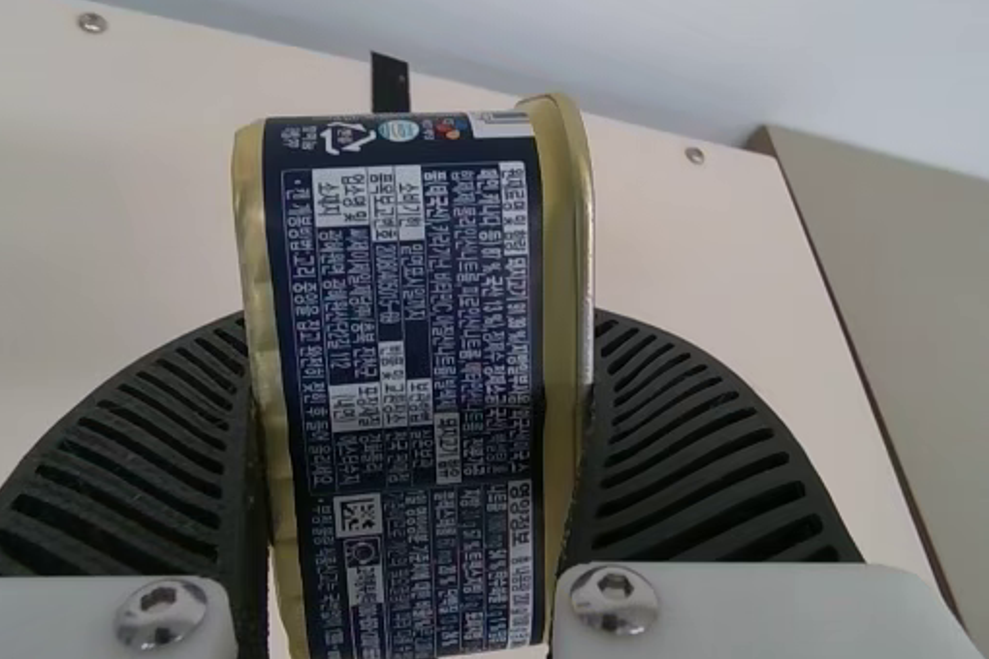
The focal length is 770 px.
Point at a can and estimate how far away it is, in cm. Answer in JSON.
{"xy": [415, 247], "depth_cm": 9.8}
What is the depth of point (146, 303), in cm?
34.7
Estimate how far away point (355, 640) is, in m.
0.11
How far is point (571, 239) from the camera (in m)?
0.10
